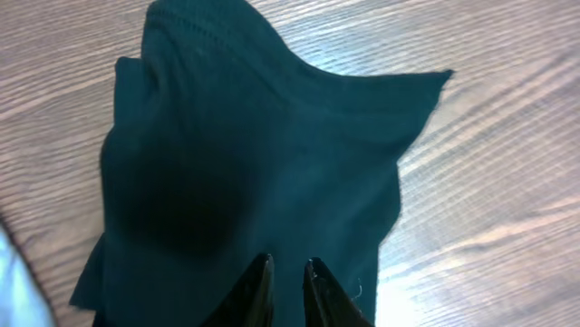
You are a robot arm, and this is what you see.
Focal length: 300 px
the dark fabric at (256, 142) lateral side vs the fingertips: left
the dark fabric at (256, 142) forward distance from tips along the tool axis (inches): 5
